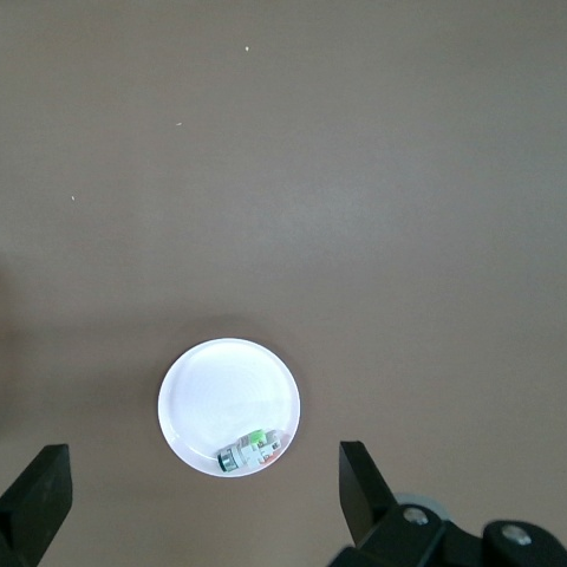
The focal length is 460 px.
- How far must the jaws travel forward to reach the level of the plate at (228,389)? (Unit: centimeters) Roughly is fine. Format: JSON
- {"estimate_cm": 43}
